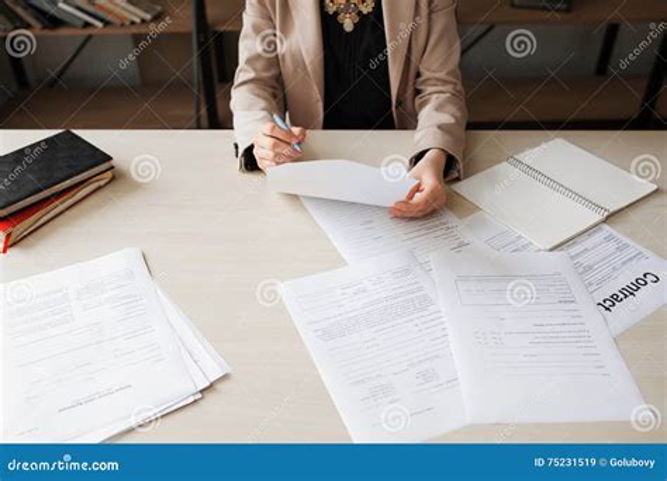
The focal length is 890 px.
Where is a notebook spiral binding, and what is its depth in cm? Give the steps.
Pixel: (557, 186)
Edges: (507, 159), (608, 214)
Apparent size = √((608 - 507)² + (214 - 159)²) = 115 px
Actual size ≈ 17.3 cm
Distance from the camera = focal length · actual size / apparent size = 890 · 17.3 / 115 = 133.9 cm
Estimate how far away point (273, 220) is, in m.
1.270
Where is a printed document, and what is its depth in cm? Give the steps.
Pixel: (380, 348)
Edges: (337, 270), (431, 436)
Apparent size = √((431 - 337)² + (436 - 270)²) = 191 px
Actual size ≈ 23.0 cm
Distance from the camera = focal length · actual size / apparent size = 890 · 23.0 / 191 = 107.2 cm
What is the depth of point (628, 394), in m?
1.013
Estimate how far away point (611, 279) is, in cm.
115.6
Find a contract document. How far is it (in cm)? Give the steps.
Pixel: (531, 341)
Edges: (435, 253), (629, 419)
Apparent size = √((629 - 435)² + (419 - 253)²) = 255 px
Actual size ≈ 30.8 cm
Distance from the camera = focal length · actual size / apparent size = 890 · 30.8 / 255 = 107.5 cm
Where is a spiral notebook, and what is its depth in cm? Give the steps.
Pixel: (553, 191)
Edges: (455, 190), (656, 187)
Apparent size = √((656 - 455)² + (190 - 187)²) = 201 px
Actual size ≈ 29.7 cm
Distance from the camera = focal length · actual size / apparent size = 890 · 29.7 / 201 = 131.5 cm
